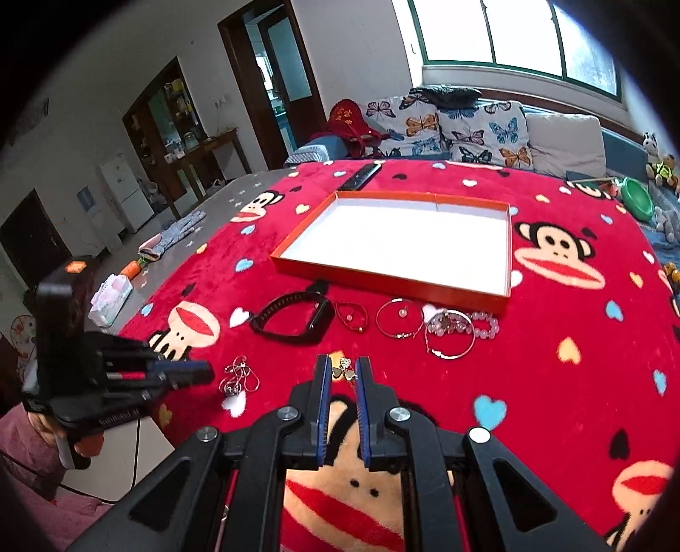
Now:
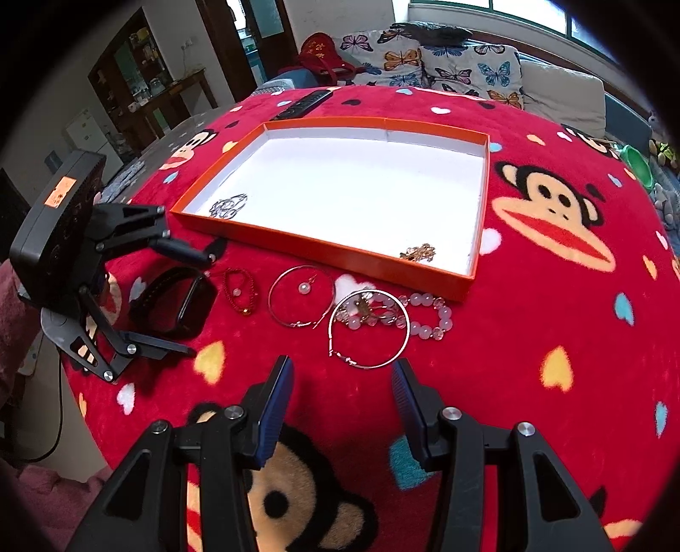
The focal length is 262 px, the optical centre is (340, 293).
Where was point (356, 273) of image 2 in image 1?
[434, 302]
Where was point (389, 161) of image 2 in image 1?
[442, 228]
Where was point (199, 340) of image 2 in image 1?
[320, 351]
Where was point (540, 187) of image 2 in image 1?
[546, 237]
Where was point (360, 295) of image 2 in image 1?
[442, 314]
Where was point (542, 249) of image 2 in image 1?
[550, 280]
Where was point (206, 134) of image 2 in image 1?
[271, 195]
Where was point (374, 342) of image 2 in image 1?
[453, 342]
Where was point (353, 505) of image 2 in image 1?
hidden
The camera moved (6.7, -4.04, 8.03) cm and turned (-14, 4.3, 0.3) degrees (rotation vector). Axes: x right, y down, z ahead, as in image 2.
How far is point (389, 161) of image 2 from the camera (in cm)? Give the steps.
In image 1: (442, 228)
Lens distortion: too large to triangulate
Depth ~ 23.8 cm
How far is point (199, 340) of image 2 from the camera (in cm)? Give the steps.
In image 1: (320, 351)
Lens distortion: too large to triangulate
Depth ~ 17.5 cm
